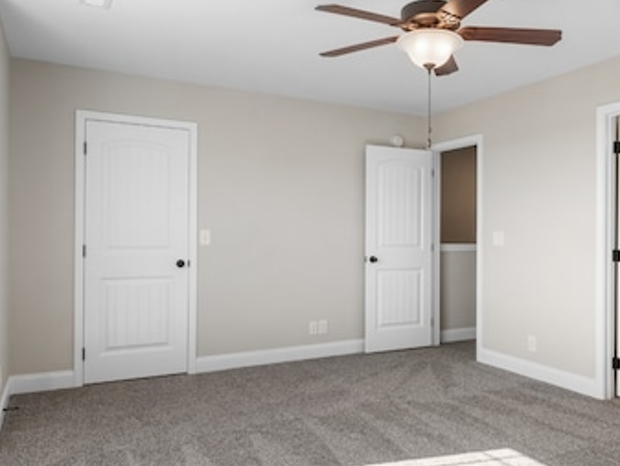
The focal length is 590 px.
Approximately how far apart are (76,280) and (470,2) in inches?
141

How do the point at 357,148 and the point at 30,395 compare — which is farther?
the point at 357,148

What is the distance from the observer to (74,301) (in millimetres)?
4766

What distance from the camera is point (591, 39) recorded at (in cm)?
366

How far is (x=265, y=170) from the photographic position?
5.44 metres

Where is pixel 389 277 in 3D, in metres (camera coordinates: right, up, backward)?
(0.80, -0.45, -5.90)

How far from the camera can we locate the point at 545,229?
181 inches

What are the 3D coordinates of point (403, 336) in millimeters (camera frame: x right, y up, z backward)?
(966, -1056, -5956)

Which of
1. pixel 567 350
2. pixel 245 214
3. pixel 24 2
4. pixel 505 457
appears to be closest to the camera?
pixel 505 457

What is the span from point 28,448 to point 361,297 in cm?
320

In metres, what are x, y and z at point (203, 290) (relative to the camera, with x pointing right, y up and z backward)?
(-0.88, -0.49, -5.17)

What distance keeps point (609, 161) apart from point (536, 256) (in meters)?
0.99

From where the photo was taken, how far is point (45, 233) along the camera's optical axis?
4.71 meters

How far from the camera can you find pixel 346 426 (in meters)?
3.60

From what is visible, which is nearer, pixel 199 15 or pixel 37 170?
pixel 199 15

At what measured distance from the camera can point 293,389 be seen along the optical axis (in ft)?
14.8

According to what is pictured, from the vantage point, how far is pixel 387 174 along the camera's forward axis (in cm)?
590

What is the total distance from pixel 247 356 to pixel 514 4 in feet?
11.7

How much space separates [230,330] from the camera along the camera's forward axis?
527 centimetres

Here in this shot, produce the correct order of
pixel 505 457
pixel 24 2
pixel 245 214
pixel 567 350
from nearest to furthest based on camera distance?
1. pixel 505 457
2. pixel 24 2
3. pixel 567 350
4. pixel 245 214

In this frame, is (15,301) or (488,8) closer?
(488,8)

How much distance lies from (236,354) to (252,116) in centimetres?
208

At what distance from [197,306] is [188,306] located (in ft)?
0.25
